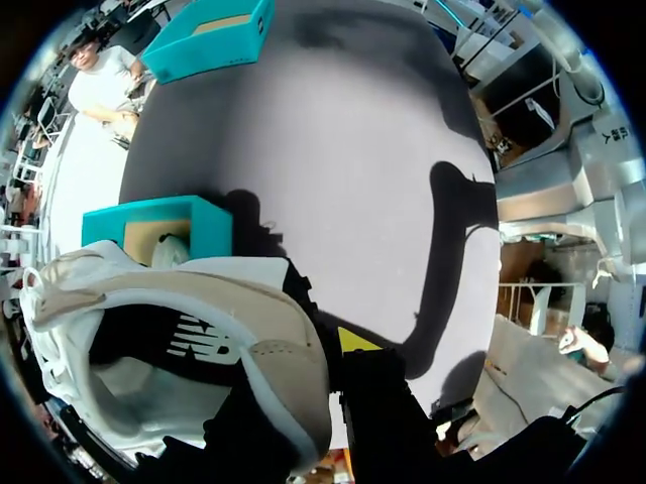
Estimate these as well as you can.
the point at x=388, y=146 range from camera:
39.7 cm
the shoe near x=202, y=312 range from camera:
7.1 cm
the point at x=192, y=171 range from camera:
35.8 cm
